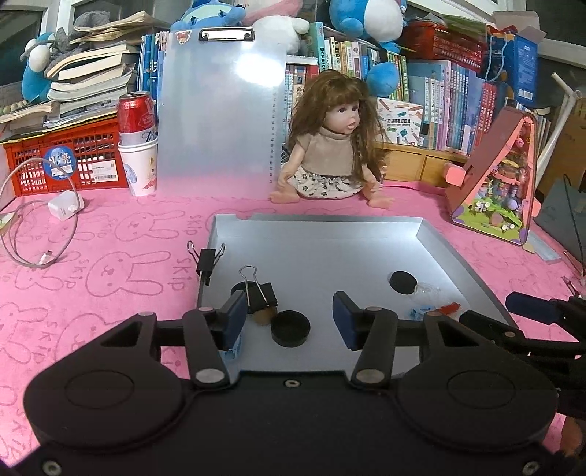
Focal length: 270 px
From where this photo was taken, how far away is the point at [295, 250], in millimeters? 330 millimeters.
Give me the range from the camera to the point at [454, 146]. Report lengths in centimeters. 60.2 centimeters.
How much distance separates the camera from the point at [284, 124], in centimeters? 45.6 centimeters.
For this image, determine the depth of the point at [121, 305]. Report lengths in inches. 9.1 inches.
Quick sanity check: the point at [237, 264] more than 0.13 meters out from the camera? Yep.
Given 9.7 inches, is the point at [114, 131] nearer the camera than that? Nope.
